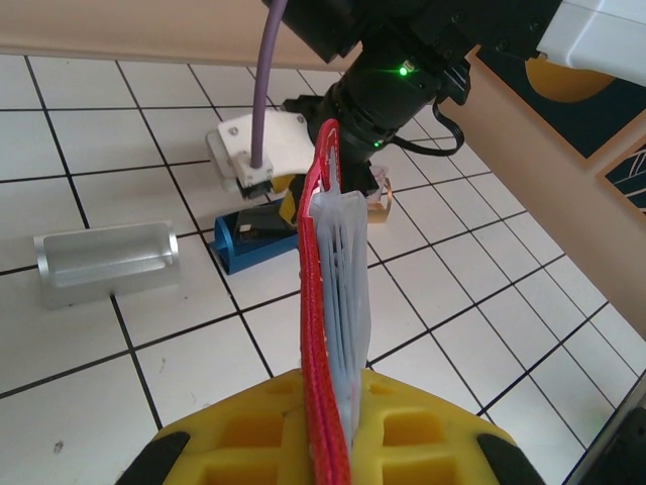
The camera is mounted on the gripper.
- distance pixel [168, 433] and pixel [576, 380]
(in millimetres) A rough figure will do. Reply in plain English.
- A string stretched from pixel [168, 433] to pixel [576, 380] would measure 597 mm.
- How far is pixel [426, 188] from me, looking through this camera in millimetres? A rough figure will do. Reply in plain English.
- Looking through the camera, pixel [426, 188] is about 648 mm away.
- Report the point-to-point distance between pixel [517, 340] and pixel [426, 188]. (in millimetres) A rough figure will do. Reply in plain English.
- The actual distance between pixel [517, 340] and pixel [426, 188] is close to 266 mm.
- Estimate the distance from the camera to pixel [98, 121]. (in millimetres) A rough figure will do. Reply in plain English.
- The camera sees pixel [98, 121] at a depth of 459 mm.
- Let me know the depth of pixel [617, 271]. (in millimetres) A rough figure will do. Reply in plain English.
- The range from the camera to pixel [617, 271] is 700 mm.
